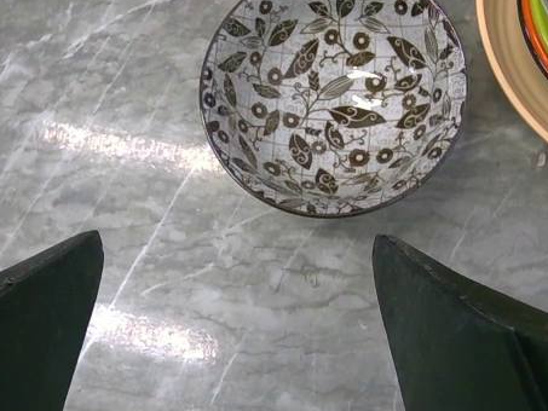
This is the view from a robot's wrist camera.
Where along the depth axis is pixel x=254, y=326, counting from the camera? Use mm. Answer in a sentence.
Pixel x=254, y=326 is at a depth of 262 mm.
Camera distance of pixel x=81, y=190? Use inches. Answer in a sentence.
The camera is separated from pixel x=81, y=190 by 11.0 in.
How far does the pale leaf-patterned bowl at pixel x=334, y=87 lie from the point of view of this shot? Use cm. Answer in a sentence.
The pale leaf-patterned bowl at pixel x=334, y=87 is at a depth of 25.6 cm.
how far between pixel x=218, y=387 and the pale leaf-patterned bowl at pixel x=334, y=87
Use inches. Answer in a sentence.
Going straight from pixel x=218, y=387 to the pale leaf-patterned bowl at pixel x=334, y=87 covers 6.9 in.
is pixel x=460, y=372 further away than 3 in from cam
yes
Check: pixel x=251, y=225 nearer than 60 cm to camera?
yes
